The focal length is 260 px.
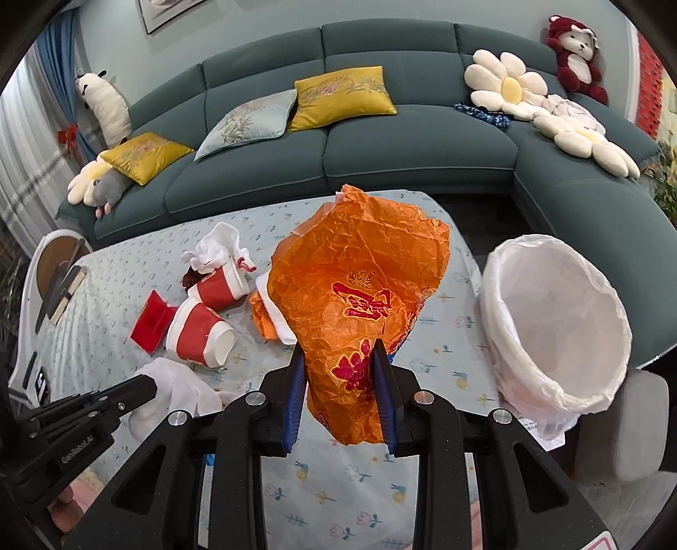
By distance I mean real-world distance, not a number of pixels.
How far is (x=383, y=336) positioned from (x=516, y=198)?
38.20 inches

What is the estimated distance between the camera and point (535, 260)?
12.56 inches

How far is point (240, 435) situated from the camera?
6.0 centimetres

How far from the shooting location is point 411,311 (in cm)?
13.5

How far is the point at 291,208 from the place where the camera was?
1.610ft

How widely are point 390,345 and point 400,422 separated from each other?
5.4cm

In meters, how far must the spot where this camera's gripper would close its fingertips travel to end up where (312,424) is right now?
0.160

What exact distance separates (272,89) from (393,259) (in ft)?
4.593

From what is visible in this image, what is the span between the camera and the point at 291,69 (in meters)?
1.001

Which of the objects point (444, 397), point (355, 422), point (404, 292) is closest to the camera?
point (355, 422)

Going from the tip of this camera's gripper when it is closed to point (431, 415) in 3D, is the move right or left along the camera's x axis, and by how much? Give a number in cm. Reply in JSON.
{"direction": "right", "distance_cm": 2.6}

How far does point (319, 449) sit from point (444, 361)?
0.527 feet

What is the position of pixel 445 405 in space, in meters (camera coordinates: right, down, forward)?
(0.034, 0.038, 0.072)

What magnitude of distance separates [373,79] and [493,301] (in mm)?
1096

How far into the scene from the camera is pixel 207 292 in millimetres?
341

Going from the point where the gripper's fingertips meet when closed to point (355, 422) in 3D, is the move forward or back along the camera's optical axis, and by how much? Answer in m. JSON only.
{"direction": "back", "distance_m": 0.025}

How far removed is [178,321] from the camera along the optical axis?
0.968 feet

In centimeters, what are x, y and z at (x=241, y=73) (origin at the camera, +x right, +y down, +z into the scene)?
(-54.0, -115.9, 101.5)

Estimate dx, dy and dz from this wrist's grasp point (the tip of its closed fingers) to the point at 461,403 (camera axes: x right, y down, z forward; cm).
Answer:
(12.4, 8.5, 10.0)

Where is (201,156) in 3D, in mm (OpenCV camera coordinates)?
(-591, -549, 914)

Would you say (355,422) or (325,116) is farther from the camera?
(325,116)

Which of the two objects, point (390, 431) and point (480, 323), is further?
point (480, 323)

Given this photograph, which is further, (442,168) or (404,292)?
(442,168)

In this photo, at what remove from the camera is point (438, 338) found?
11.05 inches

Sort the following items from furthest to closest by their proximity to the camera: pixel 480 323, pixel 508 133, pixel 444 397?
pixel 508 133 > pixel 480 323 > pixel 444 397

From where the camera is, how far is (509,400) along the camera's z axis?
0.741 feet

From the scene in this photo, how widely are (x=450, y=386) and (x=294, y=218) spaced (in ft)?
1.239
